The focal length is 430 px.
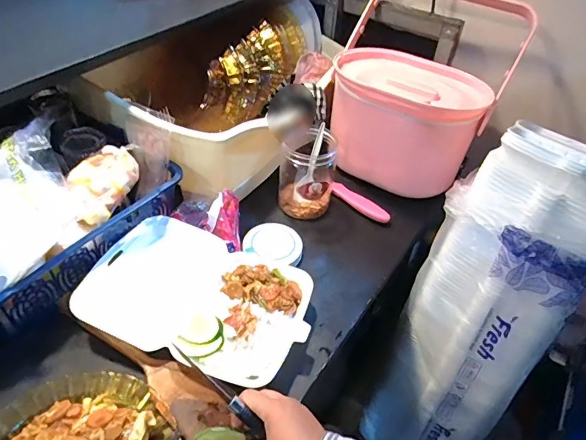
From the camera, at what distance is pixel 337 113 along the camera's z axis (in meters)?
0.740

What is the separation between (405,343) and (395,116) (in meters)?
0.378

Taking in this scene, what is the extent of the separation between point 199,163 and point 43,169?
0.220 meters

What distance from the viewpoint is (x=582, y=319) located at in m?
0.816

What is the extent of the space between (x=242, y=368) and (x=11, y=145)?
0.362 metres

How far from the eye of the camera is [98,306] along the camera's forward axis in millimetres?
510

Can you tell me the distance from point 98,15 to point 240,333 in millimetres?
526

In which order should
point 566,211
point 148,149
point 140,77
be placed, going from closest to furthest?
point 566,211 < point 148,149 < point 140,77

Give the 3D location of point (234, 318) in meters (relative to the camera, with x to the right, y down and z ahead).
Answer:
(-0.070, 0.117, 0.514)

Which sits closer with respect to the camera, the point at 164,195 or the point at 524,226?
the point at 524,226

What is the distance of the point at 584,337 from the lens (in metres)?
0.808

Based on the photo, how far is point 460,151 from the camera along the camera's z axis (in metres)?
0.670

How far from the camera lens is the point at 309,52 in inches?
32.34

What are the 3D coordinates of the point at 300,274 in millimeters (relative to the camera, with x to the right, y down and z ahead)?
(10, 75, 588)

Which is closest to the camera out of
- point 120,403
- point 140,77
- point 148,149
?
point 120,403

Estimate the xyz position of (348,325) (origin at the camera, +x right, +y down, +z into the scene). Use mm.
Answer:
(74, 142, 577)

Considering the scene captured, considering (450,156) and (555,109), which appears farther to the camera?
(555,109)

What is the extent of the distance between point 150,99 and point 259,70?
0.668 feet

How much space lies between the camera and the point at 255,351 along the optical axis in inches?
19.97

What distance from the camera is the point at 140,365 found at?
504 millimetres

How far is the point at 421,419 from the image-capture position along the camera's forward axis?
2.457 feet

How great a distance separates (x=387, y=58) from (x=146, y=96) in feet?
1.426

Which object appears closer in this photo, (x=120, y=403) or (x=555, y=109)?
(x=120, y=403)
